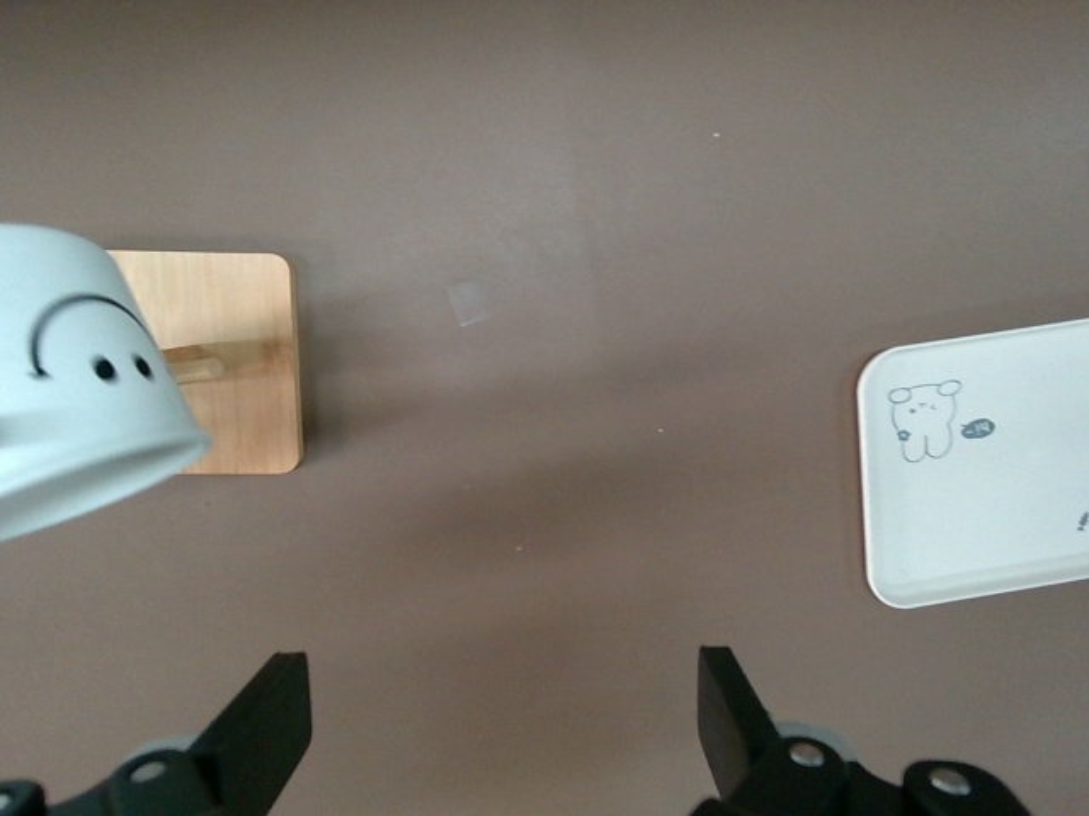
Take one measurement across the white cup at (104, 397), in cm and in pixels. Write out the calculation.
Actual size: about 10.0 cm
Edge pixels: (104, 252), (104, 504)
Size in pixels = 504 - 252 = 252 px
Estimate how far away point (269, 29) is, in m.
0.445
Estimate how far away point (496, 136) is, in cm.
46.6
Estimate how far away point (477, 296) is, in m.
0.484
